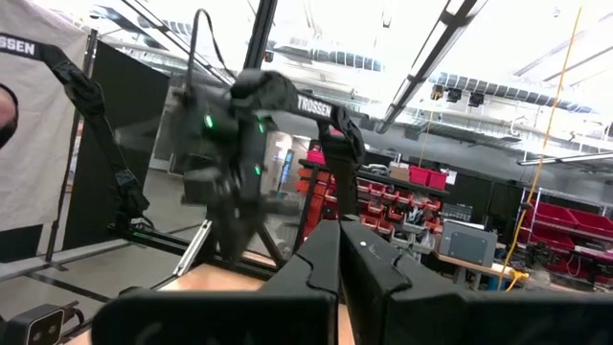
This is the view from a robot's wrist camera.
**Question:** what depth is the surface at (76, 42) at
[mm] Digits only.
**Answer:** 2108

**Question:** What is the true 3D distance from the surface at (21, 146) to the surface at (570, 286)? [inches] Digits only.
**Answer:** 145.2

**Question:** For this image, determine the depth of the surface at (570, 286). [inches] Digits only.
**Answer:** 81.2

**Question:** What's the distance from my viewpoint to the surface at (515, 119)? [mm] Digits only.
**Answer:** 3953

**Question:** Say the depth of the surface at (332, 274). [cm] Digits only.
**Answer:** 6.4

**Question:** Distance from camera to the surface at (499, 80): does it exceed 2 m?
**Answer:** Yes.

